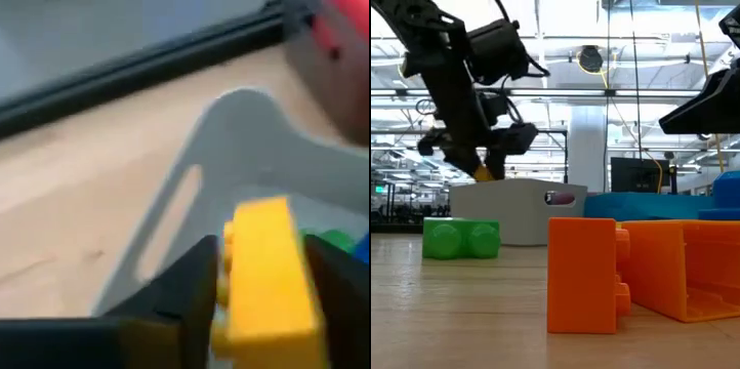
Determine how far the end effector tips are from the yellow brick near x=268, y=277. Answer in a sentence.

The separation between the fingertips and the yellow brick near x=268, y=277 measures 1.0 inches.

